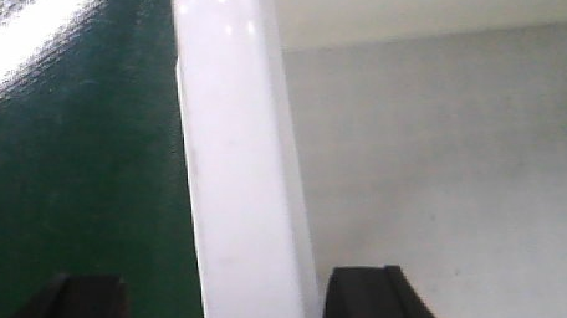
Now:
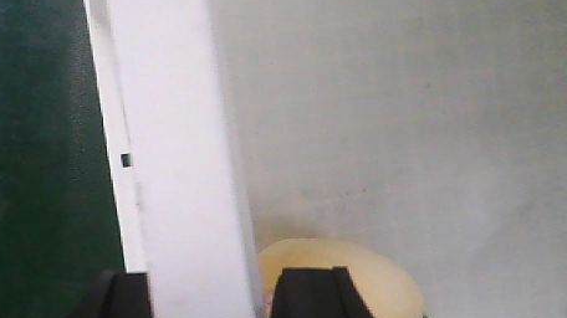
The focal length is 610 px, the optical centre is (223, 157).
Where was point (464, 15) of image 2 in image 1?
[561, 92]
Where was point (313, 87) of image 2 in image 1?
[391, 157]
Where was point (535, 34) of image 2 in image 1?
out of view
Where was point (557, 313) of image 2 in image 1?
out of view
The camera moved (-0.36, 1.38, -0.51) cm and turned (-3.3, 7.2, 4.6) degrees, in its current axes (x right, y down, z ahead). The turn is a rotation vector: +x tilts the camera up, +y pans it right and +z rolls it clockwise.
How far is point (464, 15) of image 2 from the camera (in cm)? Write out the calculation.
In image 1: (561, 92)
Lens distortion: small
Corrected for the turn = (561, 92) rotated by (3.3, -7.2, -4.6) degrees = (462, 38)
Shift in y = 38 − 15 = 23 px
Pixels from centre = 38 − 157 = -119 px
Depth = (focal length × move down − pixels from centre × move ahead) ÷ shift = (610 × 1.38 − (-119) × (-0.51)) ÷ 23 = (841.8 − 60.69) ÷ 23 = 781.11 ÷ 23 = 34.0 cm
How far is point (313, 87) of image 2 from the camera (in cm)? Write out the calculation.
In image 1: (391, 157)
Lens distortion: small
Corrected for the turn = (391, 157) rotated by (3.3, -7.2, -4.6) degrees = (309, 112)
Shift in y = 112 − 87 = 25 px
Pixels from centre = 112 − 157 = -45 px
Depth = (focal length × move down − pixels from centre × move ahead) ÷ shift = (610 × 1.38 − (-45) × (-0.51)) ÷ 25 = (841.8 − 22.95) ÷ 25 = 818.85 ÷ 25 = 32.8 cm
